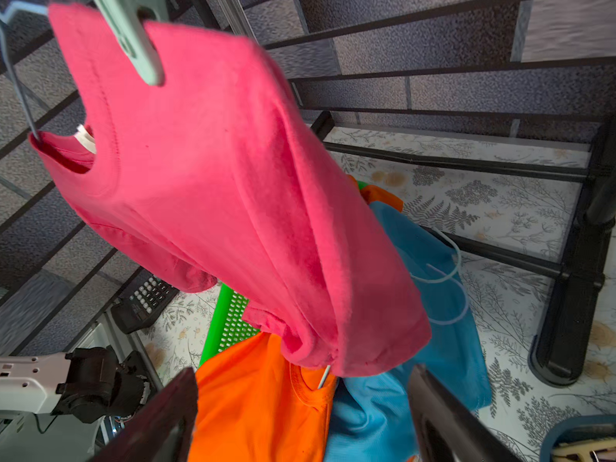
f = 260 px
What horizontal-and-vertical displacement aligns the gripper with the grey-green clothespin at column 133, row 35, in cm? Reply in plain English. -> In the plane perpendicular to the gripper's axis, the tool must move to align with the grey-green clothespin at column 133, row 35 by 6.6 cm to the left and 10.7 cm up.
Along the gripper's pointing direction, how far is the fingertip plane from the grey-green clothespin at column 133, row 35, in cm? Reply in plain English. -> The forward offset of the grey-green clothespin at column 133, row 35 from the gripper's fingertips along the gripper's pointing direction is 5.9 cm.
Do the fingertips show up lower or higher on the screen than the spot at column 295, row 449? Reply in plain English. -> The fingertips are higher in the camera image.
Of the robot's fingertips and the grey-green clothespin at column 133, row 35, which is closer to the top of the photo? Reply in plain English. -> The grey-green clothespin at column 133, row 35 is nearer the top of the photo than the robot's fingertips.
